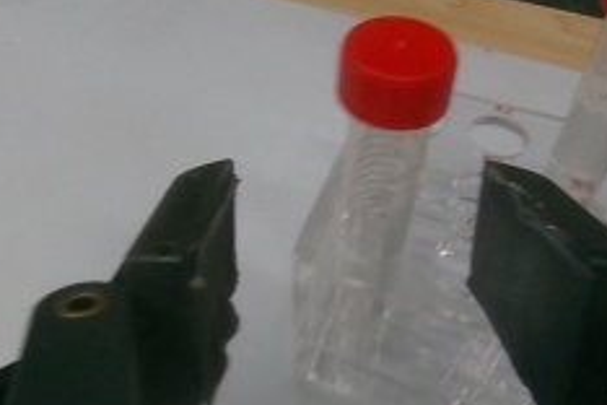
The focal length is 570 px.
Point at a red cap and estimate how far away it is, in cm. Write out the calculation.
Pixel: (398, 61)
Opposite edges: (341, 72), (452, 72)
Apparent size = 452 - 341 = 111 px
Physical size ≈ 1.9 cm
Depth = focal length * physical size / apparent size = 570 * 1.9 / 111 = 9.8 cm
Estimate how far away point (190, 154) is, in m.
0.259
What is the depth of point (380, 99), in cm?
9.8
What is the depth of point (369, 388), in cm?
18.1
